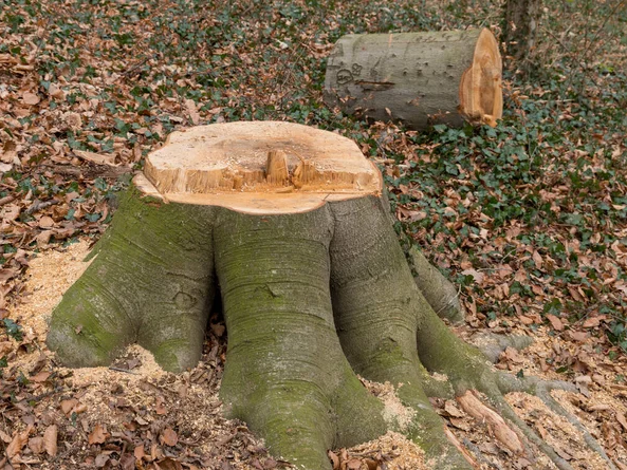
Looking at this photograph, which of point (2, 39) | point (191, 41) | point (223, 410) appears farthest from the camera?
point (191, 41)

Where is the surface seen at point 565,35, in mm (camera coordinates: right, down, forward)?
(4011, -3186, 9871)

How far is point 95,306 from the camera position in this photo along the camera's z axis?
3169 mm

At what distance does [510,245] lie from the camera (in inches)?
210

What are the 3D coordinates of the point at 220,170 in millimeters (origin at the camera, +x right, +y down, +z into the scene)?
(-497, -345, 3308)

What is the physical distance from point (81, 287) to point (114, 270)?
19 centimetres

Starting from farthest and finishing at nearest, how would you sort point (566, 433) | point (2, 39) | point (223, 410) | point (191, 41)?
point (191, 41)
point (2, 39)
point (566, 433)
point (223, 410)

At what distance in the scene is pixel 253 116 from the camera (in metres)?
6.32

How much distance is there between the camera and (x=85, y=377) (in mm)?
2966

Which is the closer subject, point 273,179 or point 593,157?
point 273,179

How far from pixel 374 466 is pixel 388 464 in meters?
0.07

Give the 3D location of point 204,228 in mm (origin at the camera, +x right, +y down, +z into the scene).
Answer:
(-551, -32, 3128)

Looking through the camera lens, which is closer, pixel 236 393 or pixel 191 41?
pixel 236 393

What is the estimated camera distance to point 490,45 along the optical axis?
691 cm

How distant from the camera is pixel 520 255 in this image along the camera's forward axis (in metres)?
5.26

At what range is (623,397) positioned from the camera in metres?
4.17

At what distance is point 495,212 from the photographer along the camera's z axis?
5638 mm

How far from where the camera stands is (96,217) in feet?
13.8

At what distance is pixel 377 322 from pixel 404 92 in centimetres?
409

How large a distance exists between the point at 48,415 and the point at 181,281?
0.89 m

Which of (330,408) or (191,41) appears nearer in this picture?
(330,408)

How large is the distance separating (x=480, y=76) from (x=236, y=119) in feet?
8.90

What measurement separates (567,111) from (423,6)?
3863mm
